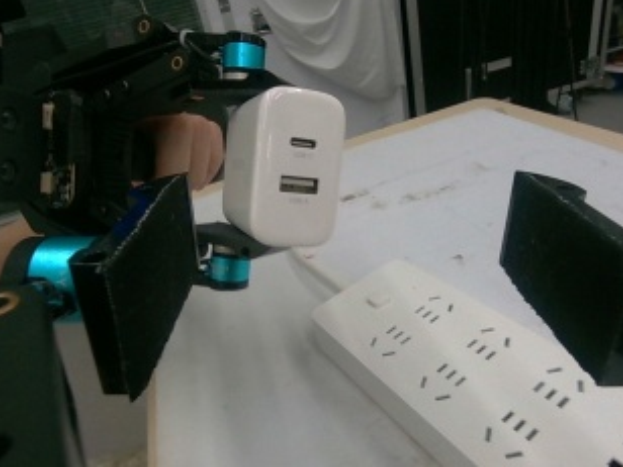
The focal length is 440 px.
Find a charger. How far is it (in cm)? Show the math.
Location: (288, 126)
Opposite edges: (278, 246), (288, 88)
Apparent span = √((288 − 278)² + (246 − 88)²) = 158 px
Real span ≈ 4.6 cm
Depth = focal length × real span ÷ apparent span = 440 × 4.6 ÷ 158 = 12.8 cm
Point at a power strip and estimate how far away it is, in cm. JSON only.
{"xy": [486, 391], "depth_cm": 22.7}
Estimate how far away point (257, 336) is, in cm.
34.0
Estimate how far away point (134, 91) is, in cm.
16.7
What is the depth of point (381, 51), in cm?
184.6
